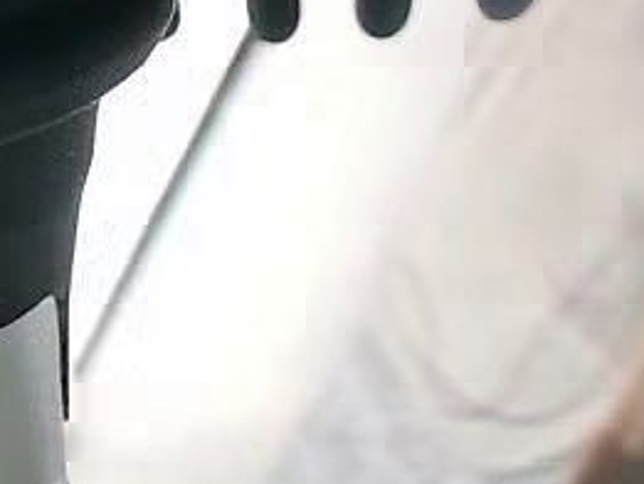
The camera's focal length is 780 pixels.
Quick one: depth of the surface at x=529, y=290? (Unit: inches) The camera is separated from the surface at x=529, y=290 by 33.1 inches.
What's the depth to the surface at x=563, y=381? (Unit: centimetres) The estimated depth of the surface at x=563, y=381 from the camera is 76.8 centimetres.
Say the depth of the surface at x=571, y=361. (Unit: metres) From the viewpoint of this photo, the surface at x=571, y=361 is 0.767 metres away.
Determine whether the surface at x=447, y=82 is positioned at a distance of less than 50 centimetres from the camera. no
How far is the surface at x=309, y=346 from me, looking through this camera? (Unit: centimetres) The depth of the surface at x=309, y=346 is 117.7 centimetres.
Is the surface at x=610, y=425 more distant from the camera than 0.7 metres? no
